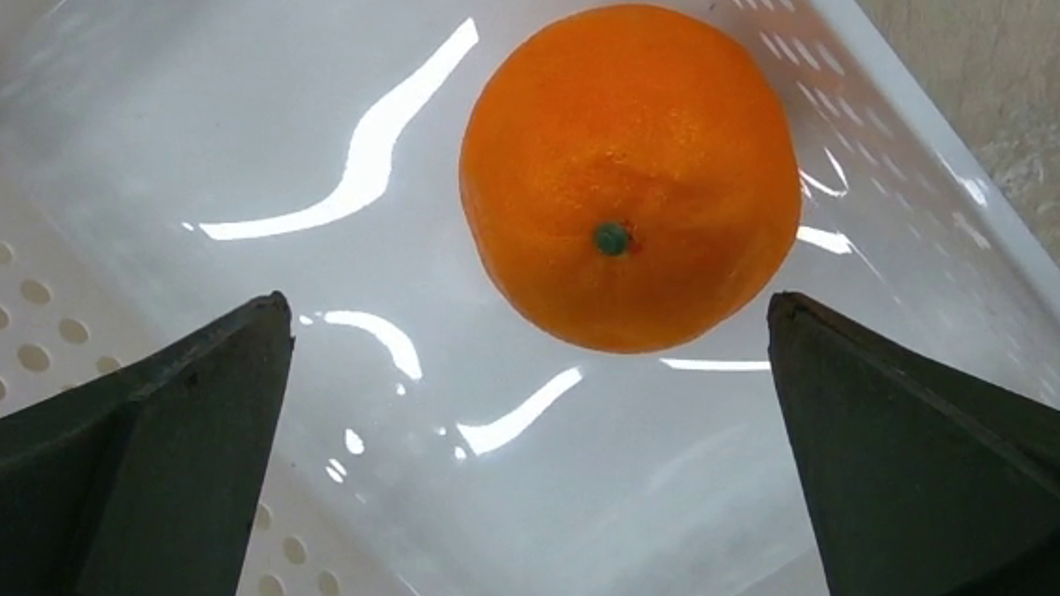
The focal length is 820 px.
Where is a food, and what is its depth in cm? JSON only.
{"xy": [626, 158], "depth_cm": 14.9}
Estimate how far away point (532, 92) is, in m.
0.159
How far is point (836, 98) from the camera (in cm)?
16.6
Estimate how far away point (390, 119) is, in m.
0.224
